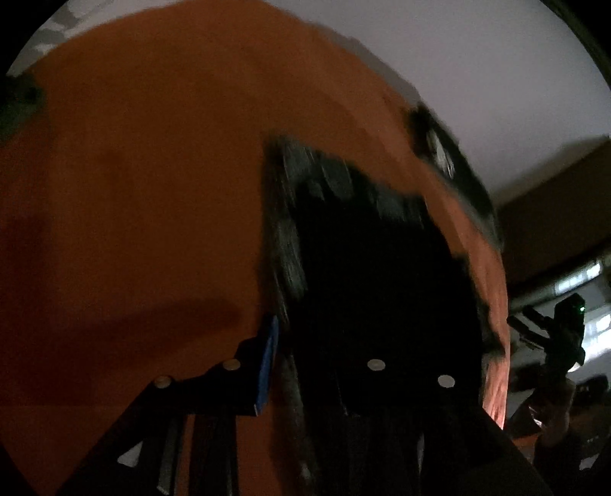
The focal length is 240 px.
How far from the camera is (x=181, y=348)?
11.2 centimetres

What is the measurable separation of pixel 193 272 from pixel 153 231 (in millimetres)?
37

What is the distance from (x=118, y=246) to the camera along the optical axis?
10.9cm

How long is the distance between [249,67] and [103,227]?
0.895ft

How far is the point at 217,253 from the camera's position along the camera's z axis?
0.143 m

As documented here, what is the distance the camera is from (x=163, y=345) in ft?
0.352

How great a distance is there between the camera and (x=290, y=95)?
9.77 inches

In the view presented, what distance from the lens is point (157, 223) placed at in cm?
12.7

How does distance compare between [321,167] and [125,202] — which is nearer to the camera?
[125,202]

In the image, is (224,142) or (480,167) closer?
(224,142)

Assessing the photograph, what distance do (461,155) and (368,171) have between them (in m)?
0.460

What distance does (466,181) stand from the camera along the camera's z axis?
1.578ft

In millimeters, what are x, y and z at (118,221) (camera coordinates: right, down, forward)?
(-116, -22, 112)

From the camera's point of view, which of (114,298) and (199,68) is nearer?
(114,298)

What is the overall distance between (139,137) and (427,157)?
482 mm

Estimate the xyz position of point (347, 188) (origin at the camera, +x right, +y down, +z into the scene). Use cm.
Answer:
(4.5, -7.0, 23.4)

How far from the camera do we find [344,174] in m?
0.239
